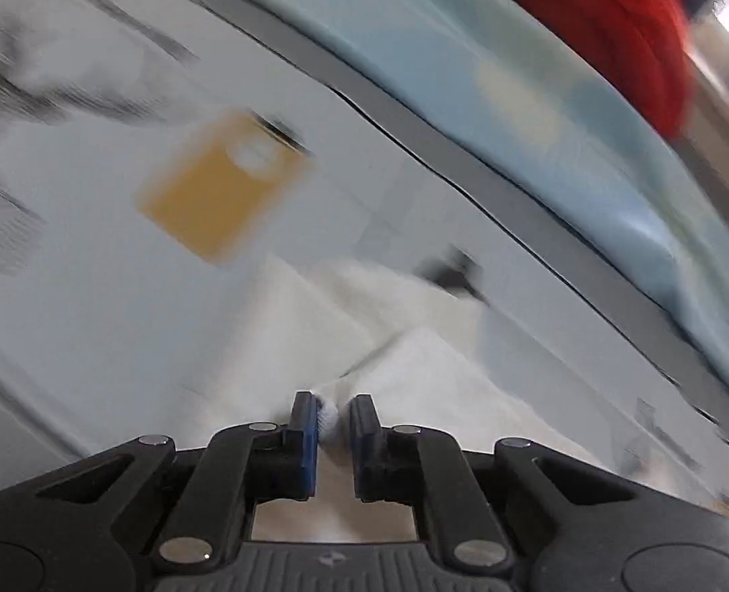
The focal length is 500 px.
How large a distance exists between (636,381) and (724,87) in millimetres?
1117

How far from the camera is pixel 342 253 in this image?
32.9 centimetres

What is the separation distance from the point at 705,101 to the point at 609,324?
2.902 ft

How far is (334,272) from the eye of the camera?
0.315 metres

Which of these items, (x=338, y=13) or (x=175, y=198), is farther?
(x=338, y=13)

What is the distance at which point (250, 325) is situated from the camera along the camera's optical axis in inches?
10.76

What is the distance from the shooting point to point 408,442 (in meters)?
0.107

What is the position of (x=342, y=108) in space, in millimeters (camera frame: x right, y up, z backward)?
(-17, 155, -392)

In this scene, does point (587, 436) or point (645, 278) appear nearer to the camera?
point (587, 436)

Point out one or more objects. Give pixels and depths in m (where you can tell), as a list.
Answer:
- white garment (418, 366)
- light blue sheet (485, 57): 0.500 m

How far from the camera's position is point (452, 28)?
49.9 cm

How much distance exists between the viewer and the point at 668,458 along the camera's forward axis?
426 mm

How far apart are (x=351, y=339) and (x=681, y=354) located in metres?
0.461

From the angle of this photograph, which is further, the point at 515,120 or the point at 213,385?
the point at 515,120

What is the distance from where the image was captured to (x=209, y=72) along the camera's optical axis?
337 millimetres

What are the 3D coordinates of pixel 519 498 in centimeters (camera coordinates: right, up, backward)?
(2.8, -3.7, -8.2)

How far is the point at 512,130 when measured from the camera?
18.86 inches

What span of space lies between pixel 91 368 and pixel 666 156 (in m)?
0.704
